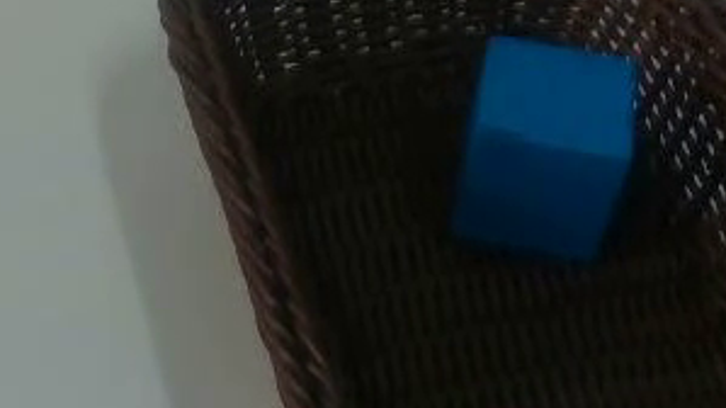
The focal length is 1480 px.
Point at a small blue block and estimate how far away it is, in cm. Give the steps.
Position in the image: (549, 137)
Opposite edges: (530, 250), (567, 49)
Size in the image = √((567 − 530)² + (250 − 49)²) = 204 px
Actual size ≈ 6.8 cm
Depth = focal length × actual size / size in the image = 1480 × 6.8 / 204 = 49.3 cm
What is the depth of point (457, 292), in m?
0.51
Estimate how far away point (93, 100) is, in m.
0.59
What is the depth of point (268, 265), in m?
0.44
